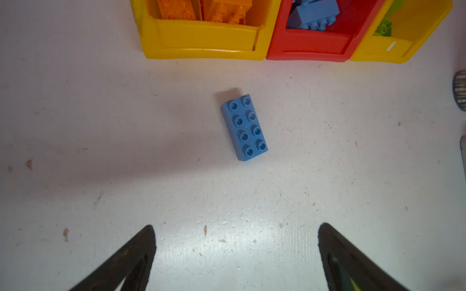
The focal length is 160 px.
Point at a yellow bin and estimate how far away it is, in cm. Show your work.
Location: (170, 38)
Edges: (138, 30), (273, 30)
Size in pixels = 273 - 138 = 135 px
Actual size ≈ 12.0 cm
Distance = focal length · actual size / size in pixels = 160 · 12.0 / 135 = 14.2 cm
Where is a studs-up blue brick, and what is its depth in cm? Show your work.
Location: (238, 111)
Edges: (234, 99), (254, 157)
Size in pixels = √((254 - 234)² + (157 - 99)²) = 61 px
Actual size ≈ 6.2 cm
Distance = focal length · actual size / size in pixels = 160 · 6.2 / 61 = 16.3 cm
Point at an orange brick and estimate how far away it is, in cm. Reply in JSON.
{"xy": [175, 9], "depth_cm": 15.8}
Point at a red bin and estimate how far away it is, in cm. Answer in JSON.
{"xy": [332, 44], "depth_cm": 19.3}
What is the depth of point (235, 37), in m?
0.158
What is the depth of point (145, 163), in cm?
16.4
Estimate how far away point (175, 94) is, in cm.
17.5
